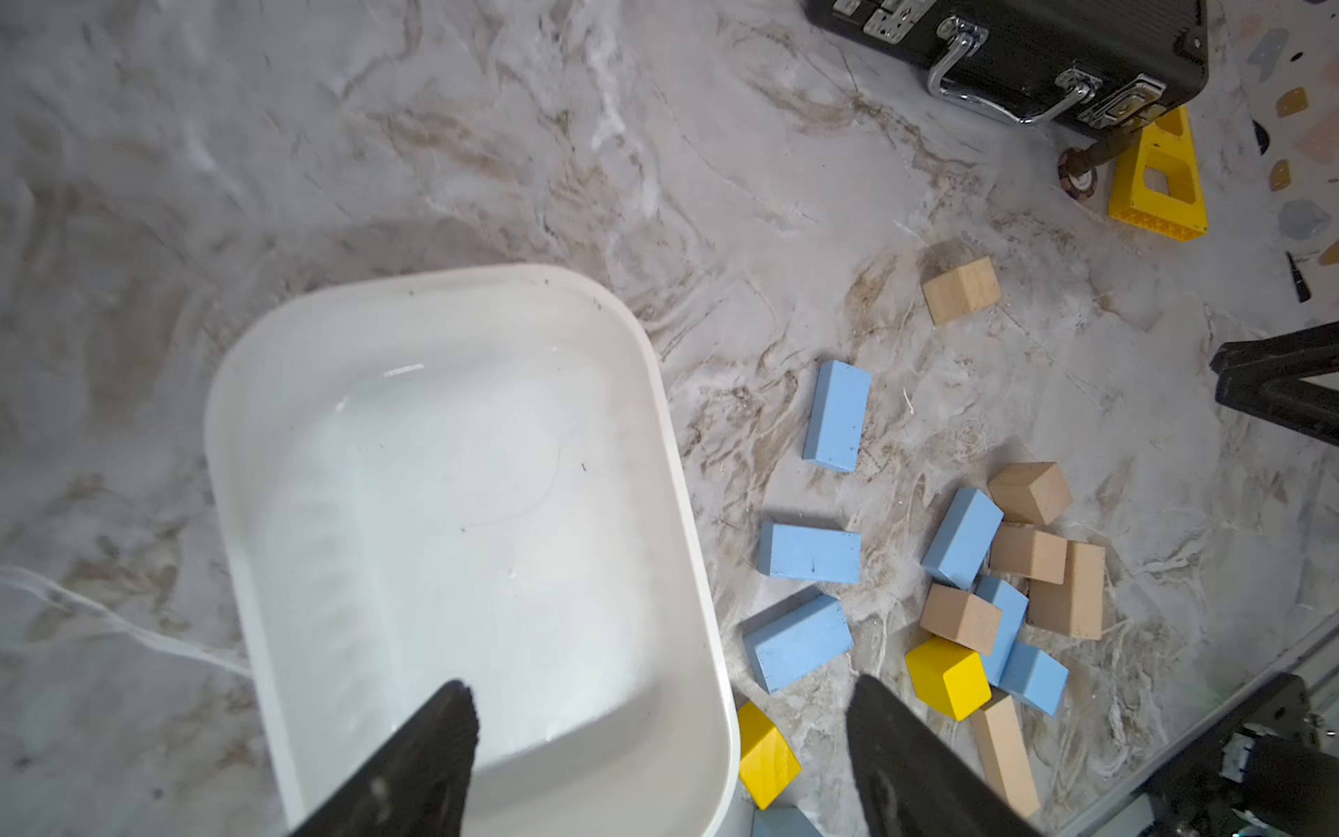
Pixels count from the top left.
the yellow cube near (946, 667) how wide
About 4 cm
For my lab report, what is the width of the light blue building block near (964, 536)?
About 3 cm
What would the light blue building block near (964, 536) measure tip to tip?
About 6 cm
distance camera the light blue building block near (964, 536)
About 31 cm
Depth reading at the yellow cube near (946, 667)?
About 28 cm
